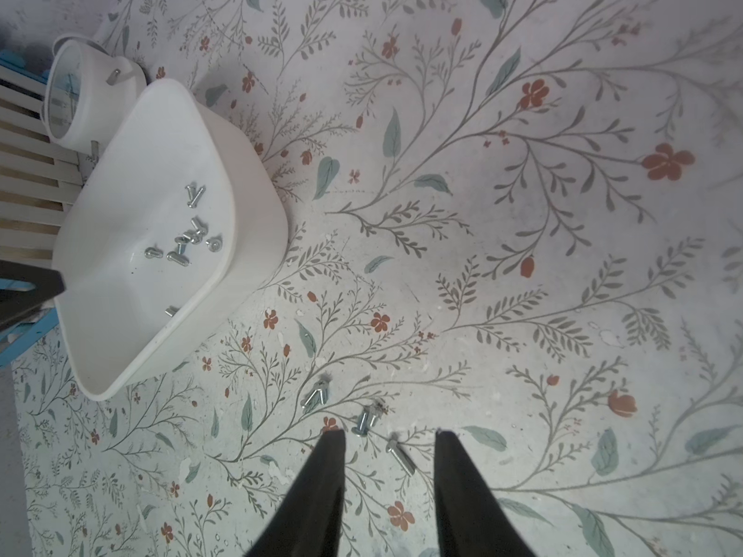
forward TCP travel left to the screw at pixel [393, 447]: 7.7 cm
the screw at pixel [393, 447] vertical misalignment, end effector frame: 10.5 cm down
